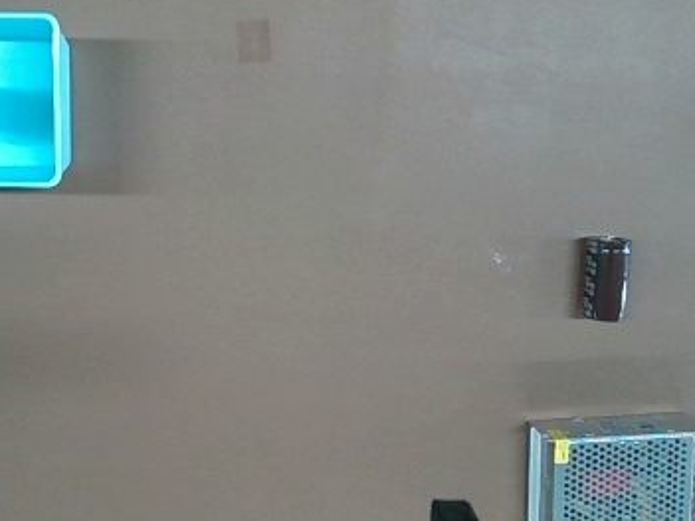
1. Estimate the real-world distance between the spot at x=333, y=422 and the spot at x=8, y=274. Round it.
0.27 m
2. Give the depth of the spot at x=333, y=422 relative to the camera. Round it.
0.60 m
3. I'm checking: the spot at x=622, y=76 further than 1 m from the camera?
no
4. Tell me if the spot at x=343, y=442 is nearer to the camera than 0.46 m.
no
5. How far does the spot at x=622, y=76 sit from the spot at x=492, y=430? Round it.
0.29 m
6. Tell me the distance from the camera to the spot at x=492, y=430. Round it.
0.63 m
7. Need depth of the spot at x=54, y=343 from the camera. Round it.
0.56 m
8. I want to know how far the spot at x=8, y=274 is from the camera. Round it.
0.54 m
